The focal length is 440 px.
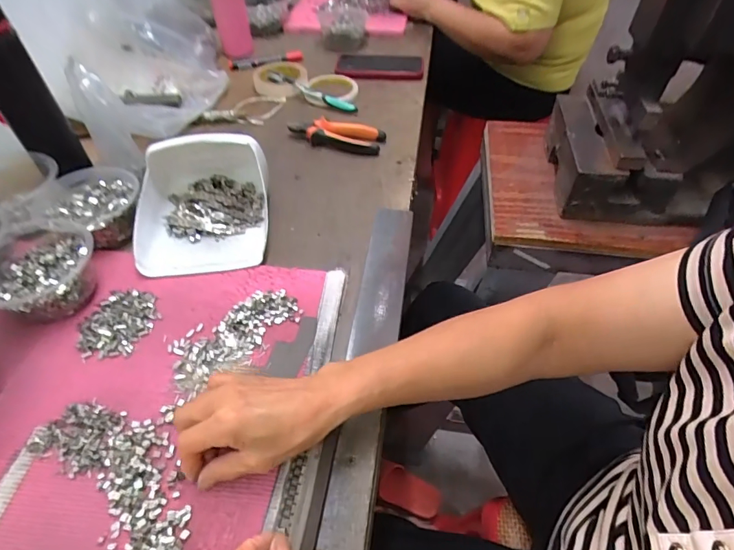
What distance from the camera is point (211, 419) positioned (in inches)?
12.55

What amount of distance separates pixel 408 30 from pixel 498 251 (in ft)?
2.17

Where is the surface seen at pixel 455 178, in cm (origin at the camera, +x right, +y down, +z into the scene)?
(28.1, -30.8, 140.4)

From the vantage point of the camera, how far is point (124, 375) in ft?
1.38

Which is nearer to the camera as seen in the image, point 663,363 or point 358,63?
point 663,363

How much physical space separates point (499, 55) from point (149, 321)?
0.92m

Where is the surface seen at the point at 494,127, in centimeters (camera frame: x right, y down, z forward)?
(22.9, -26.4, 78.9)

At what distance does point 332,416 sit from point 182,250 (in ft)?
0.99

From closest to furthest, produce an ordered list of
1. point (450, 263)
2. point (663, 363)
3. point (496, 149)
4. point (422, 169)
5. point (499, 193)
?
point (663, 363) → point (499, 193) → point (496, 149) → point (450, 263) → point (422, 169)

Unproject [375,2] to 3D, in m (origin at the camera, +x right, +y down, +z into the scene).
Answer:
(0.020, -0.661, 1.068)

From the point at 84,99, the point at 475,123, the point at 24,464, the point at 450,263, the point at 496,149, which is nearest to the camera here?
the point at 24,464

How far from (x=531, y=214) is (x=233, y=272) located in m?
0.41

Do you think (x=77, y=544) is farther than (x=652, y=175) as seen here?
No

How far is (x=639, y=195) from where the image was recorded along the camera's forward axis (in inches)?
22.86

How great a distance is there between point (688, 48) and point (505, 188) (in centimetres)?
26.3

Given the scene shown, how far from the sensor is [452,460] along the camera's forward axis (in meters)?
1.04

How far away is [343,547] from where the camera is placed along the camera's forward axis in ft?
1.11

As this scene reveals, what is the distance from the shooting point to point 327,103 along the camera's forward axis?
0.76 meters

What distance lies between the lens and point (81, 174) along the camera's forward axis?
557 millimetres

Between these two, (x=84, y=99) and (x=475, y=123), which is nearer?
(x=84, y=99)

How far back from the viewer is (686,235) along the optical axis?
59.1 cm

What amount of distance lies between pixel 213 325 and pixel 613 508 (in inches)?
16.06

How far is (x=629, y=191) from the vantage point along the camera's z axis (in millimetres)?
580
